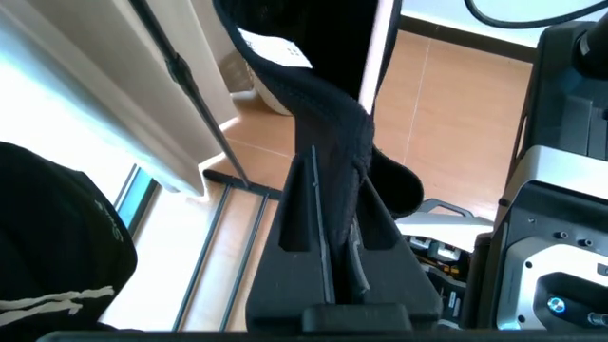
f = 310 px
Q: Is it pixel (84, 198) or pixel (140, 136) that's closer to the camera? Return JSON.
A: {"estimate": "pixel (84, 198)"}
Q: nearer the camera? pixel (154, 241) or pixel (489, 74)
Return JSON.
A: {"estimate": "pixel (154, 241)"}
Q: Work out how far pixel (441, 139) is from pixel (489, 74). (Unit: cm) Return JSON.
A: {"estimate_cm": 40.8}
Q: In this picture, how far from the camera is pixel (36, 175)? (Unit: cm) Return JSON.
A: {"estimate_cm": 44.3}
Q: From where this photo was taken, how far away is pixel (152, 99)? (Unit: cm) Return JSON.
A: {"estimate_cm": 76.7}
